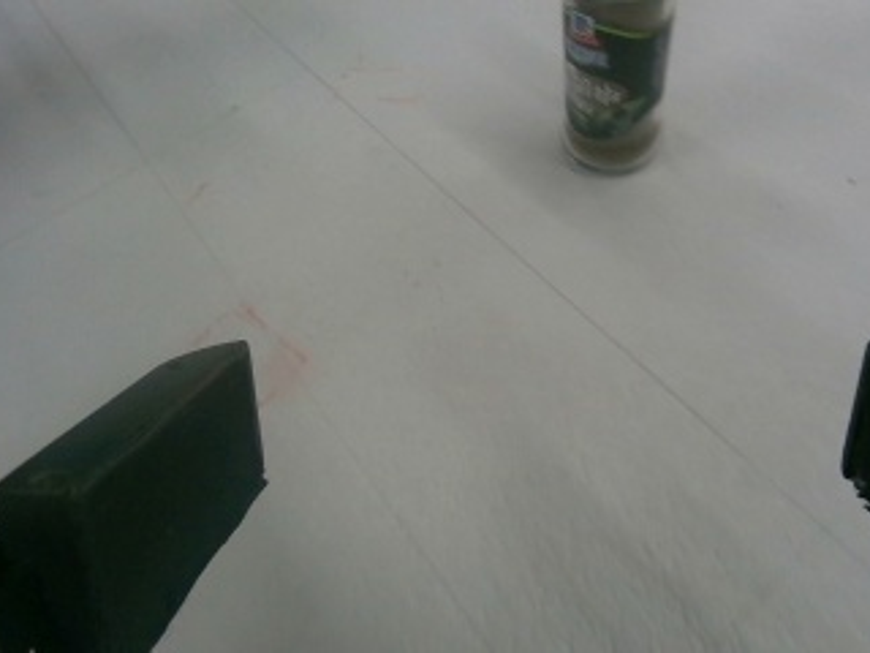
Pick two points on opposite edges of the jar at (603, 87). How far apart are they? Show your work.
True size ≈ 3.5 cm
Edge pixels: (566, 87), (664, 87)
Apparent size = 664 - 566 = 98 px
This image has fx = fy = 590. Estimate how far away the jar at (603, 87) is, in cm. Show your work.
Distance = focal length * true size / apparent size = 590 * 3.5 / 98 = 21.1 cm
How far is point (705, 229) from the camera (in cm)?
22.4
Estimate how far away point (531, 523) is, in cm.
17.7
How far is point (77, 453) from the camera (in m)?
0.062
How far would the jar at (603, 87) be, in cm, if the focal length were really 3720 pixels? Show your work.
Distance = focal length * true size / apparent size = 3720 * 3.5 / 98 = 132.9 cm
